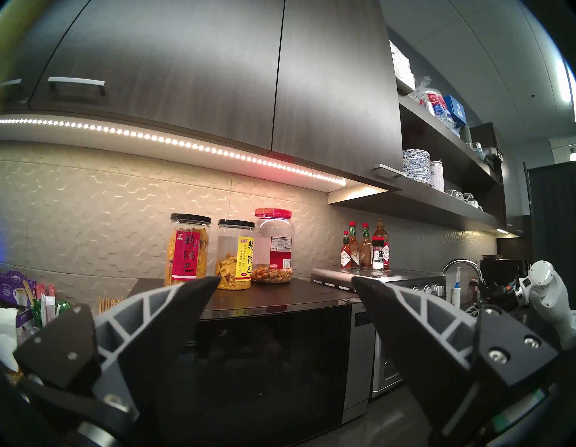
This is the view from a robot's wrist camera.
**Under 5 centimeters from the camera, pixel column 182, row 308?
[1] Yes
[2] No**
2

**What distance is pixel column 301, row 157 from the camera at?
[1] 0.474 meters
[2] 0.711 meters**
1

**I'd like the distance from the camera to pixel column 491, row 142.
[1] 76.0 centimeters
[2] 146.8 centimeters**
2

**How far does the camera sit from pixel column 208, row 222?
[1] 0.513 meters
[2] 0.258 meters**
1

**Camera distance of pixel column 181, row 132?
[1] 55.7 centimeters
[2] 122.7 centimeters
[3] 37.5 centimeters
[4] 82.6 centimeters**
3

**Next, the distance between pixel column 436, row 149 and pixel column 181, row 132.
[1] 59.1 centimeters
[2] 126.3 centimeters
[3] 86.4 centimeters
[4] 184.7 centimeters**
2

